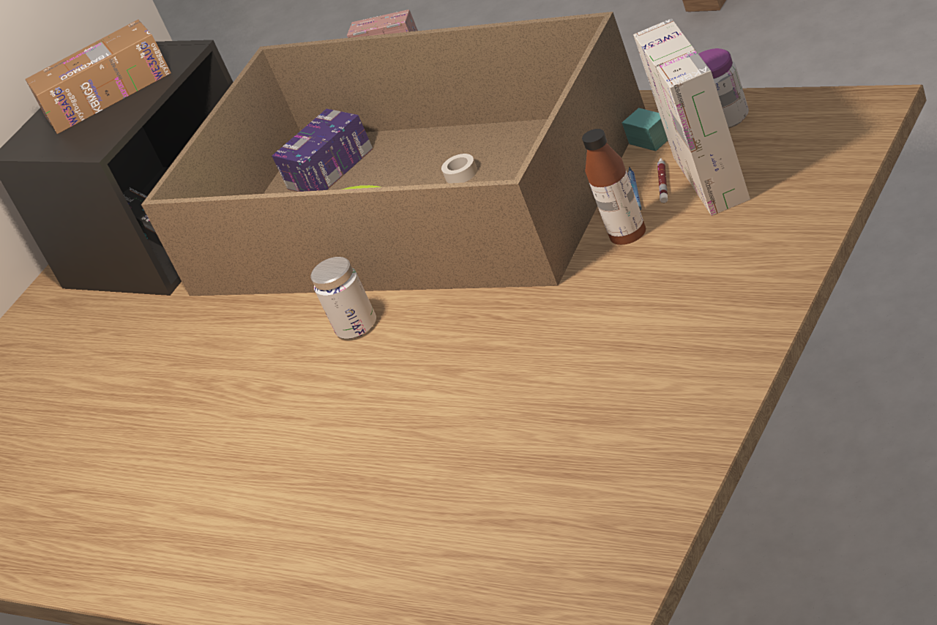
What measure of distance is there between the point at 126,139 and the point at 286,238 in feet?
0.95

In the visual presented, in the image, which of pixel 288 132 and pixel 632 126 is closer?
pixel 632 126

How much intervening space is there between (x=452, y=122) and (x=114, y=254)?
54.9cm

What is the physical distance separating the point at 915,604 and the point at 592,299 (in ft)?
2.25

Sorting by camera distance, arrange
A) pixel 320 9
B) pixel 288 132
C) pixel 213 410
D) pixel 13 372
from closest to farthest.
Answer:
pixel 213 410, pixel 13 372, pixel 288 132, pixel 320 9

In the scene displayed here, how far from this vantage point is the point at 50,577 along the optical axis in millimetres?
2509

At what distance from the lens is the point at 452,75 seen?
298.1 cm

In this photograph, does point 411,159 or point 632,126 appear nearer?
point 632,126

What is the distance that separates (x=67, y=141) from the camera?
288.8 centimetres

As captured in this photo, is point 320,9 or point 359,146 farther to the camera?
point 320,9

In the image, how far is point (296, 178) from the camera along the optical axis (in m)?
3.02

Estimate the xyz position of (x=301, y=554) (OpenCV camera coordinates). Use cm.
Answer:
(-19.9, 28.9, 238.2)

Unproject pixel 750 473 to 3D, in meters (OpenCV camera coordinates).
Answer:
(0.447, 0.256, 3.154)

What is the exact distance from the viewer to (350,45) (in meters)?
3.02

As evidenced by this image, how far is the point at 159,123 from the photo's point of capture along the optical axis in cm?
316.5

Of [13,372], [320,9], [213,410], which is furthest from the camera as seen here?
[320,9]

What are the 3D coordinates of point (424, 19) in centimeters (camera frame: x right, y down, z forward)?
(-10.6, -69.9, 474.9)

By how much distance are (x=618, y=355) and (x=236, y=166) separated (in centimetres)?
80.8

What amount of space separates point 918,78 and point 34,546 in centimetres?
207.1

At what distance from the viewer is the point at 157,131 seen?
3.18 meters

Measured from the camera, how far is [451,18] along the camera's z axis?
4.71m

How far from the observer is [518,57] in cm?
291.3

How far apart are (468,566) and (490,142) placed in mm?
891
